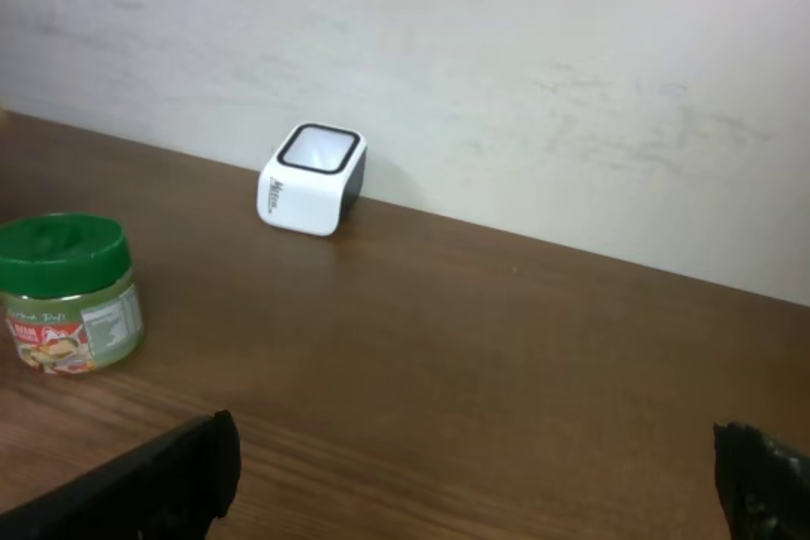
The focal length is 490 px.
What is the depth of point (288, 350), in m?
0.36
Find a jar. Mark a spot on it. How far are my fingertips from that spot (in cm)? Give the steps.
Where the fingertips would meet: at (465, 447), depth ≈ 9.5 cm
Jar: at (62, 278), depth ≈ 27.4 cm
Ahead = object depth - fingertip depth = 27.4 - 9.5 = 17.9 cm
Right of the fingertips ≈ -23.0 cm
Down from the fingertips ≈ -2.9 cm
Total distance = √(ahead² + right² + down²) = √(17.9² + (-23.0)² + (-2.9)²) = 29.3 cm
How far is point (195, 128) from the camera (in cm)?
65.2
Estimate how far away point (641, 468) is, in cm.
32.9
